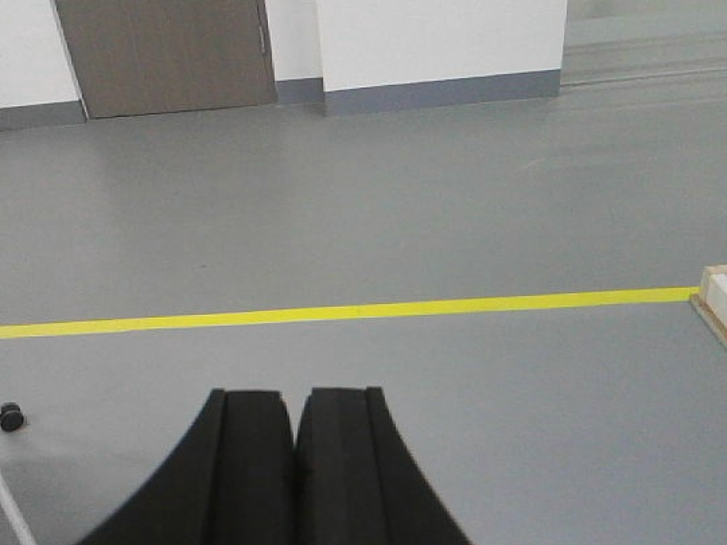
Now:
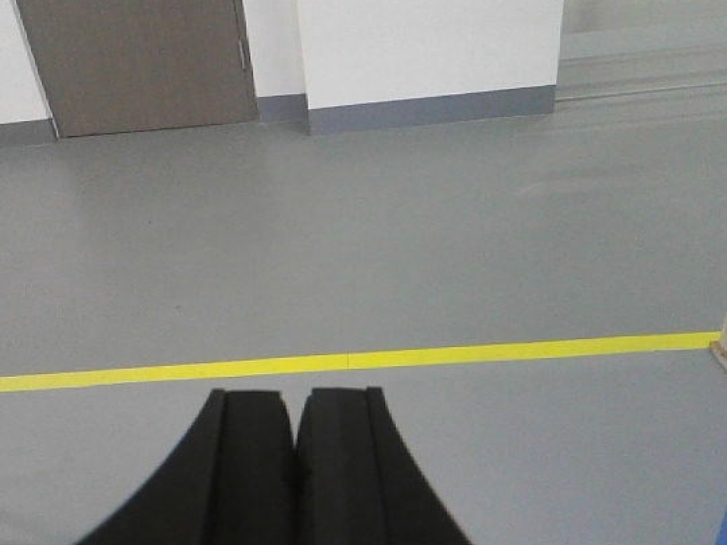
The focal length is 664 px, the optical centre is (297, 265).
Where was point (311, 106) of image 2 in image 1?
[327, 89]
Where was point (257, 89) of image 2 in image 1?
[276, 73]
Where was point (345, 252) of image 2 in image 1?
[358, 219]
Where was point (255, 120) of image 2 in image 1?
[274, 102]
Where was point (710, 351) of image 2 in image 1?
[689, 303]
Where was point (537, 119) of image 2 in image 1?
[543, 101]
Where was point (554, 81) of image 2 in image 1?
[559, 66]
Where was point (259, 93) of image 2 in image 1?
[277, 77]
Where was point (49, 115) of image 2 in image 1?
[79, 97]
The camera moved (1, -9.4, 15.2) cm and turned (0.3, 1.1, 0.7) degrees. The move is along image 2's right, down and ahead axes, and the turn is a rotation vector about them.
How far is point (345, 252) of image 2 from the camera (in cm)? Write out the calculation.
In image 1: (358, 219)
Lens distortion: small
Without the rotation = (358, 219) rotated by (-0.3, -1.1, -0.7) degrees = (345, 222)
Parallax in y = 222 - 252 = -30 px
Pixels from centre = 222 - 265 = -43 px
Depth = (focal length * move down - pixels from centre * move ahead) / parallax = (664 * (-9.4) - (-43) * 15.2) / (-30) = (-6241.6 - (-653.6)) / (-30) = -5588 / (-30) = 186.3 cm
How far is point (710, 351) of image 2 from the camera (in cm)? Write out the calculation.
In image 1: (689, 303)
Lens distortion: small
Without the rotation = (689, 303) rotated by (-0.3, -1.1, -0.7) degrees = (673, 301)
Parallax in y = 301 - 351 = -50 px
Pixels from centre = 301 - 265 = 36 px
Depth = (focal length * move down - pixels from centre * move ahead) / parallax = (664 * (-9.4) - 36 * 15.2) / (-50) = (-6241.6 - 547.2) / (-50) = -6788.8 / (-50) = 135.8 cm
